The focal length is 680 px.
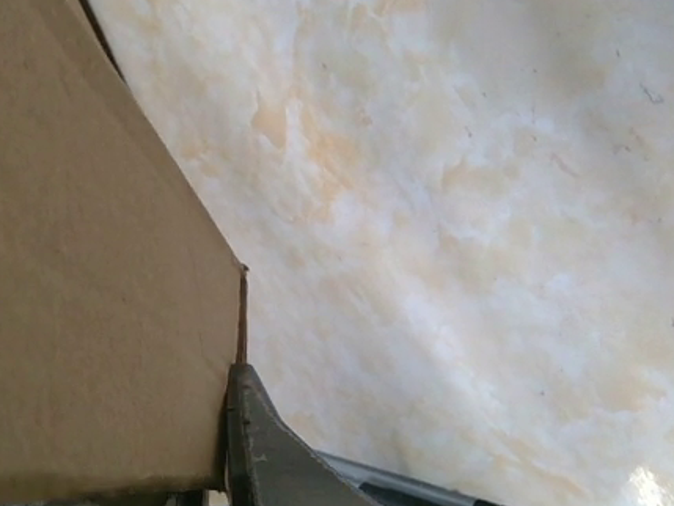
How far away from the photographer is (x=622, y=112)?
20.2cm

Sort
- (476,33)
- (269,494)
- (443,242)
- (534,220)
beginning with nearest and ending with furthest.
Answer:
(269,494) → (476,33) → (534,220) → (443,242)

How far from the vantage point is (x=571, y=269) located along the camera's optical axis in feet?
0.815

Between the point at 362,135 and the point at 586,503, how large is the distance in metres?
0.193

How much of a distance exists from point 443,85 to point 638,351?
113 millimetres

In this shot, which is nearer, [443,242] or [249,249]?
[443,242]

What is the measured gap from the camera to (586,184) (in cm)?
22.5

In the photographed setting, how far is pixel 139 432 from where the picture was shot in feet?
0.311

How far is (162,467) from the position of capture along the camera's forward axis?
0.086 metres

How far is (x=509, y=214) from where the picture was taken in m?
0.257

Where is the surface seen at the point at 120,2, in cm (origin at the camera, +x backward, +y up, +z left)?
(-42.7, 16.1, 14.0)

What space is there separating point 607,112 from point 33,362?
7.02 inches

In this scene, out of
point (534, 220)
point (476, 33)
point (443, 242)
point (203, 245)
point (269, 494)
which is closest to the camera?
point (269, 494)

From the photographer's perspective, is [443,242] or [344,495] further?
[443,242]

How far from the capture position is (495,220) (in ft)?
0.870

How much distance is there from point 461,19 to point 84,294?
0.175 metres

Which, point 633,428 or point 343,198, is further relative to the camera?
point 343,198

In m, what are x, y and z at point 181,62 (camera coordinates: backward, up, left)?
(-0.402, 0.114, 0.094)

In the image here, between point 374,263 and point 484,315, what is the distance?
2.72 inches

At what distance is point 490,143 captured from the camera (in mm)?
246

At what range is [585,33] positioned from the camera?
0.649 feet

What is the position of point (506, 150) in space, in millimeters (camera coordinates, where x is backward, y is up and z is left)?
(-242, 35, -56)

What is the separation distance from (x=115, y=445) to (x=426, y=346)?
0.277 m
